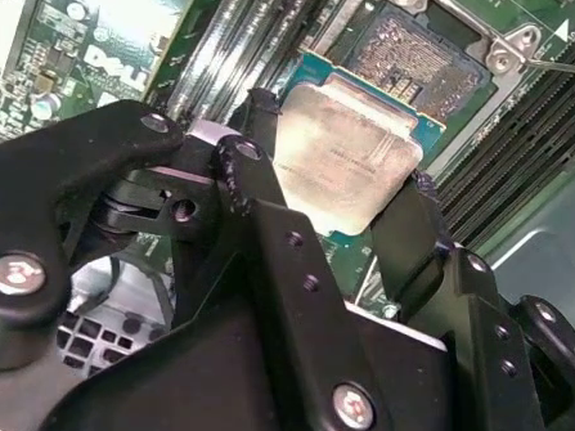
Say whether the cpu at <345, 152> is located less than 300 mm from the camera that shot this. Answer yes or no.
Yes.
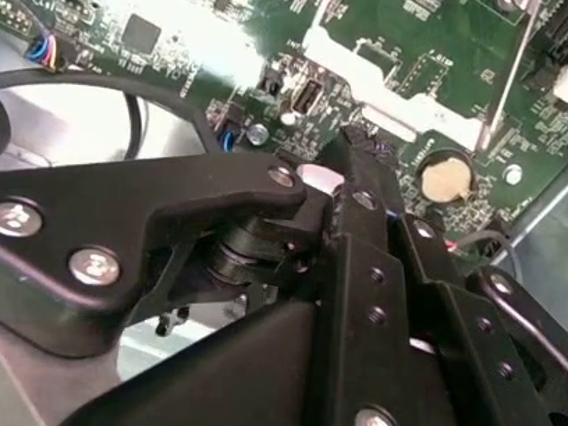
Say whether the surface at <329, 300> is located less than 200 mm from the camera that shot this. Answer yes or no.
Yes.
